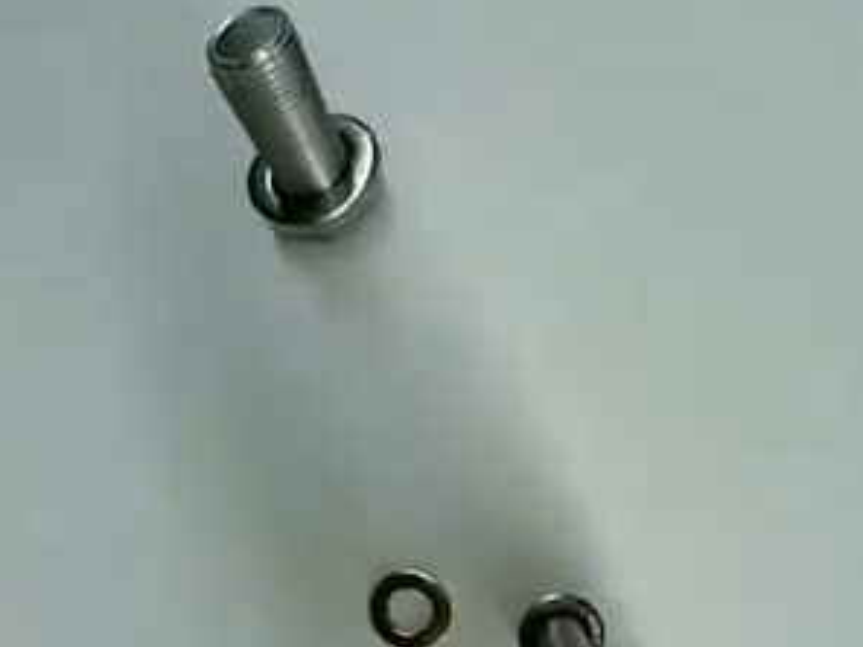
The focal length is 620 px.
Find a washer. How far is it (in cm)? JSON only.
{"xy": [409, 604], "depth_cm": 14.4}
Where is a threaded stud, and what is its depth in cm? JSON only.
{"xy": [281, 112], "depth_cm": 11.8}
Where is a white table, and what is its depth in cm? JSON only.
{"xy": [844, 187], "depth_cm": 16.7}
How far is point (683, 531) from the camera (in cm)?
14.7
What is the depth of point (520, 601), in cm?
14.4
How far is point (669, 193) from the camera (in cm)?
16.6
